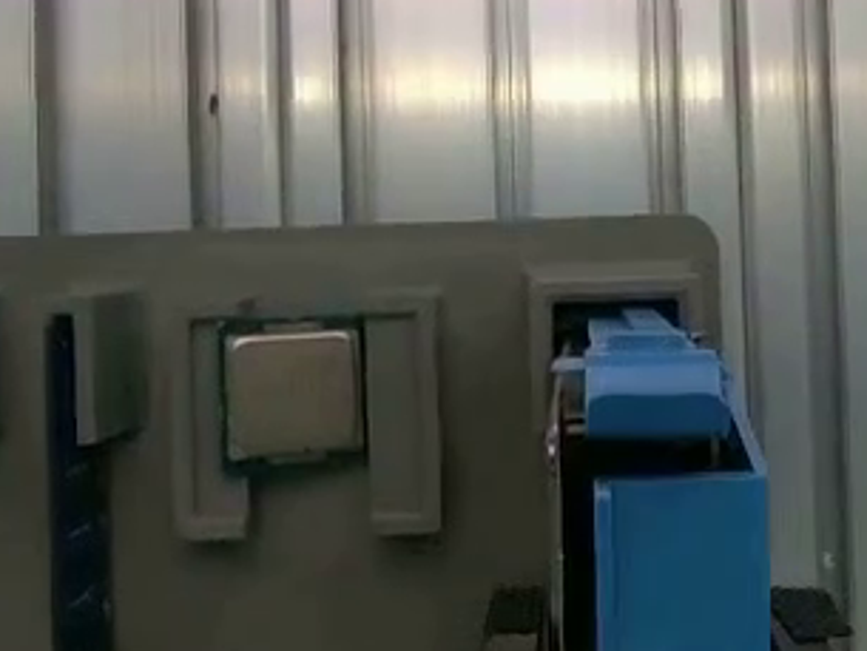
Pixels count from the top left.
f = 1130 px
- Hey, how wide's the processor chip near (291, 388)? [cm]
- about 3.2 cm
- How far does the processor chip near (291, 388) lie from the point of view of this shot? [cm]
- about 27.4 cm
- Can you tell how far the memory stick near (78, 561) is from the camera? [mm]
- about 266 mm
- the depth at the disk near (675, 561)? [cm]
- about 13.2 cm
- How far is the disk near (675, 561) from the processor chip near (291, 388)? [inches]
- about 6.4 in
